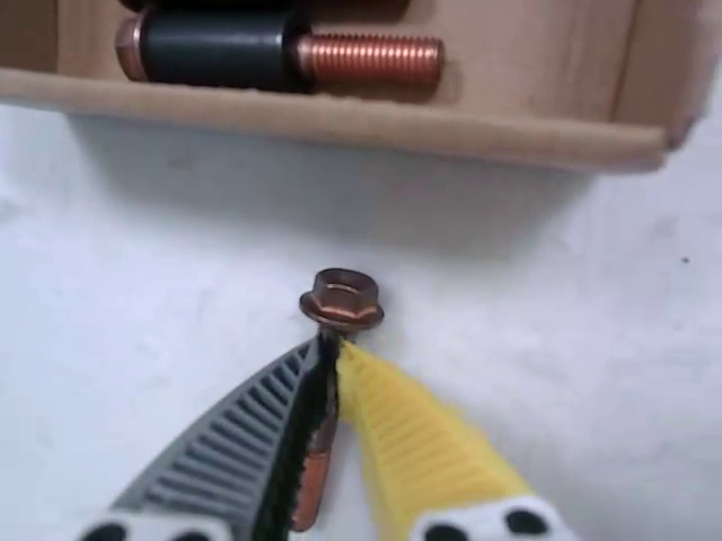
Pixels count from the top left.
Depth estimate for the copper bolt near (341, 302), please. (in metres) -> 0.115 m
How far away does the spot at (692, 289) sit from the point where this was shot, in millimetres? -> 106 mm
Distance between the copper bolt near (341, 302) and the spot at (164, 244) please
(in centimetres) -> 6.5 cm
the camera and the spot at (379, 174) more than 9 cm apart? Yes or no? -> Yes
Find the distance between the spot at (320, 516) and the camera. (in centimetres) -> 14.5 cm
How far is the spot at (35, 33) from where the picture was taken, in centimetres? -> 13.2 cm
